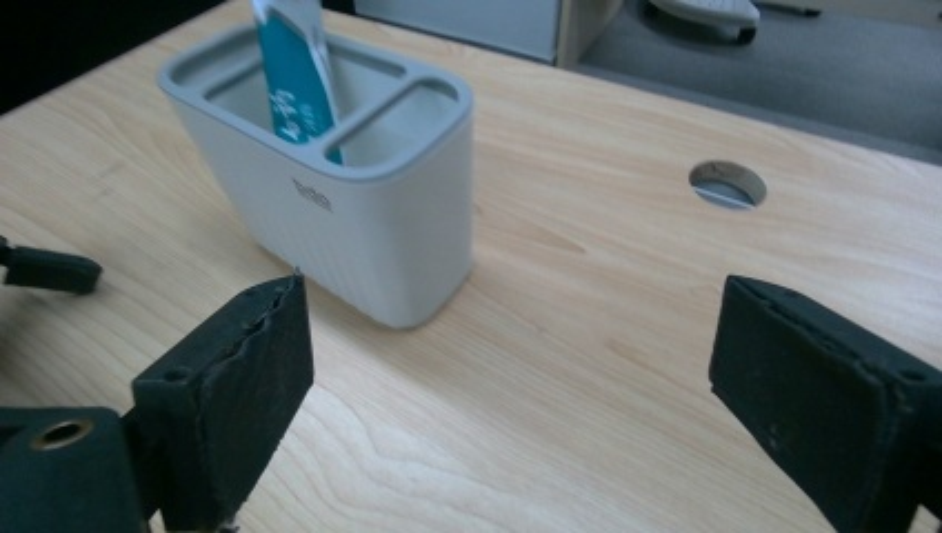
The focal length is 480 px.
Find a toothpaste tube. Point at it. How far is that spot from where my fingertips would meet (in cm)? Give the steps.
Where the fingertips would meet: at (508, 294), depth ≈ 11.2 cm
Toothpaste tube: at (292, 41), depth ≈ 21.7 cm
Ahead = object depth - fingertip depth = 21.7 - 11.2 = 10.5 cm
Right of the fingertips ≈ -8.9 cm
Down from the fingertips ≈ -10.8 cm
Distance = √(ahead² + right² + down²) = √(10.5² + (-8.9)² + (-10.8)²) = 17.5 cm
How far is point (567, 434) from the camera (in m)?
0.226
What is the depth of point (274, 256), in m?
0.300
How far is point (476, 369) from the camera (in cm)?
24.8
